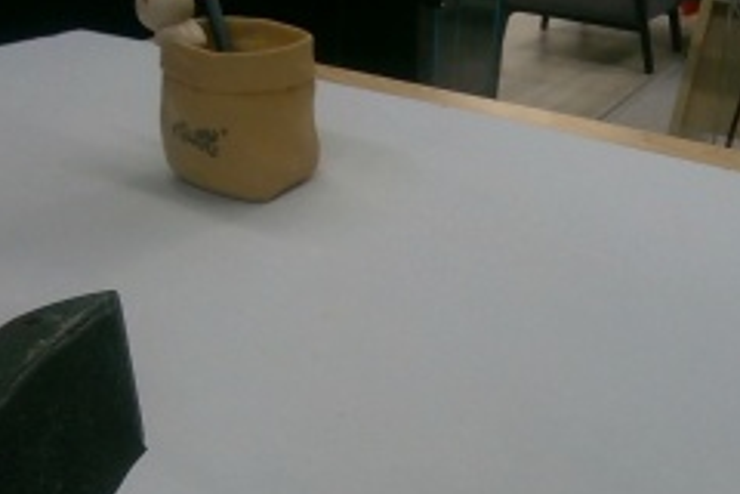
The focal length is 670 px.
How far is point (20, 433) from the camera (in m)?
0.07
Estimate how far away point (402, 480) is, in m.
0.21
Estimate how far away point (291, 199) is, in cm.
36.3
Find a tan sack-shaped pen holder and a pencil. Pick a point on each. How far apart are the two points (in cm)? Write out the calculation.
Tan sack-shaped pen holder: pixel (238, 131), depth ~ 33.3 cm
Pencil: pixel (217, 7), depth ~ 35.7 cm
Difference in the image plane ~ 7.6 cm
Depth difference = 35.7 - 33.3 = 2.4 cm
Total distance = sqrt(difference in the image plane**2 + depth difference**2) = sqrt(7.6**2 + 2.4**2) = 8.0 cm
